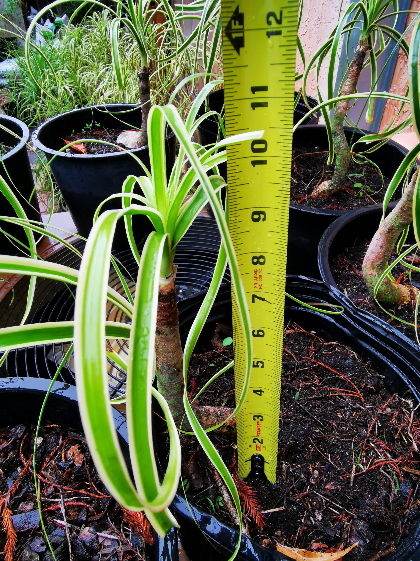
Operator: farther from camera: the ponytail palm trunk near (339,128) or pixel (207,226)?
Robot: Pixel (207,226)
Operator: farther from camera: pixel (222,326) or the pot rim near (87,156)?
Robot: The pot rim near (87,156)
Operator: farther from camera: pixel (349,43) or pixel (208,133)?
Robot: Pixel (349,43)
